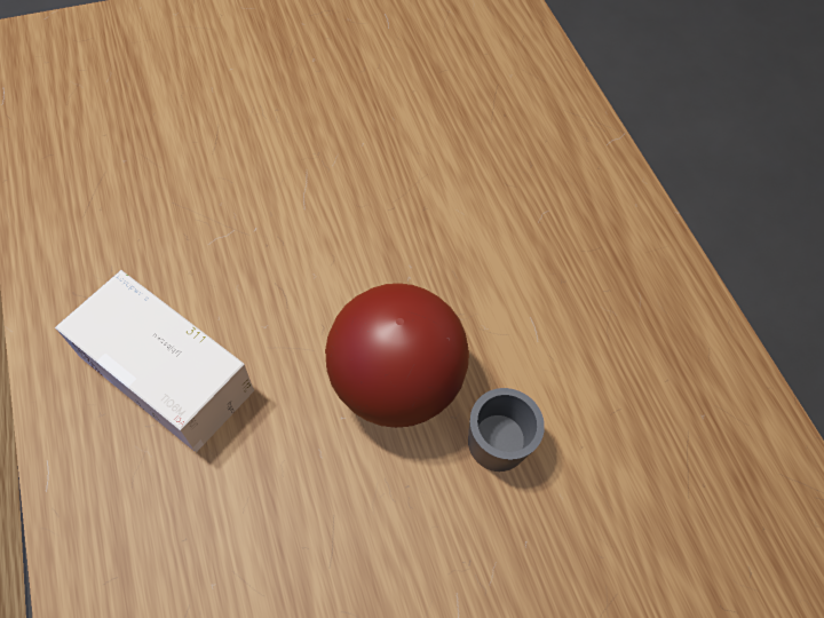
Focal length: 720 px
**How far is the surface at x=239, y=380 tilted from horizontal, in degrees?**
90

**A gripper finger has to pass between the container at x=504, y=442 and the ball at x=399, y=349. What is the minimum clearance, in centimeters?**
1.0

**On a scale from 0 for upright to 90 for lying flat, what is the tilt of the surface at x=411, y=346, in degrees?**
68

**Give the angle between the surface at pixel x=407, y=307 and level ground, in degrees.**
15

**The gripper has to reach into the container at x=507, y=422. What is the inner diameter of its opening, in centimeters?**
3.0

